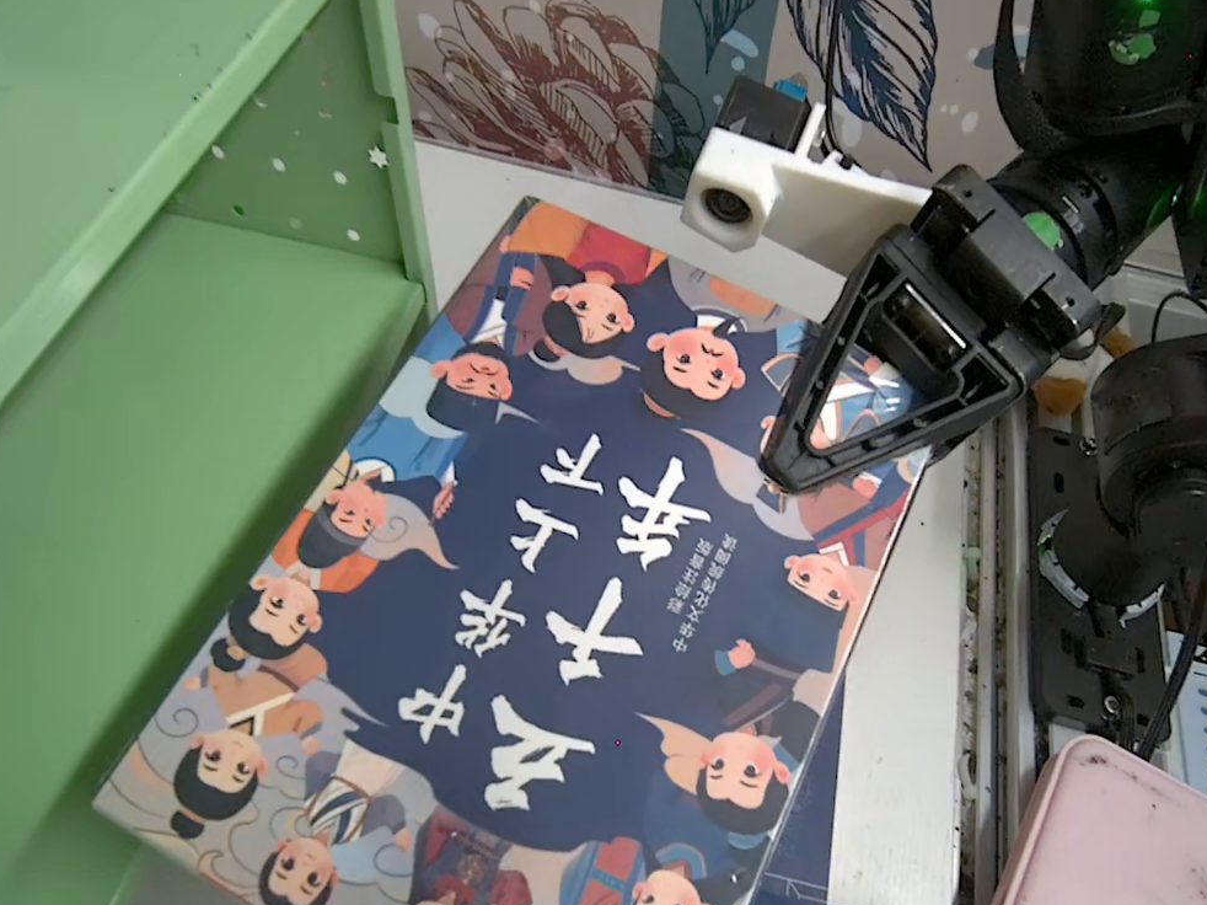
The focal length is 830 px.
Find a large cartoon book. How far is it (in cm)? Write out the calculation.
Pixel: (479, 737)
Edge pixels: (321, 480), (790, 789)
Apparent size = √((790 - 321)² + (789 - 480)²) = 562 px
True size ≈ 17.5 cm
Distance = focal length · true size / apparent size = 830 · 17.5 / 562 = 25.8 cm
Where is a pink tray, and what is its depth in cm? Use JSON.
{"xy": [1127, 869], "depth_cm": 38.0}
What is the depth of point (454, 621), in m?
0.260
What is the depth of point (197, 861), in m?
0.226
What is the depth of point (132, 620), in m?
0.307
